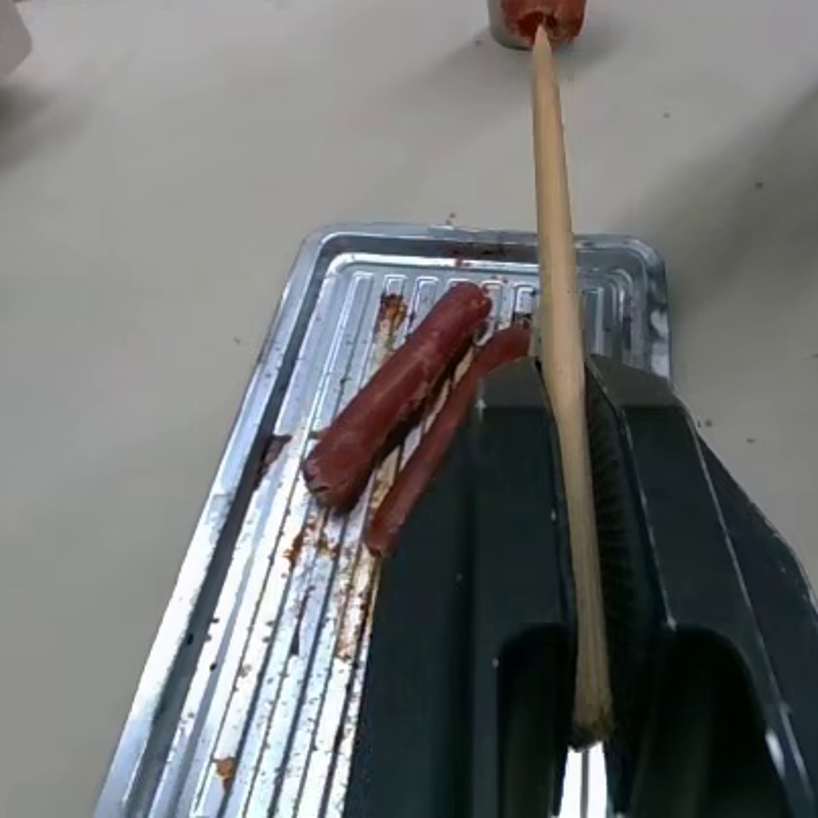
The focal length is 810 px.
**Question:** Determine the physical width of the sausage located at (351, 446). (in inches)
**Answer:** My estimate is 0.7 inches.

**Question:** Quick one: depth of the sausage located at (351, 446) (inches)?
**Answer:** Its depth is about 9.3 inches.

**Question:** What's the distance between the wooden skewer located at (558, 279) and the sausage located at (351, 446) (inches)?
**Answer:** Estimated: 6.1 inches.

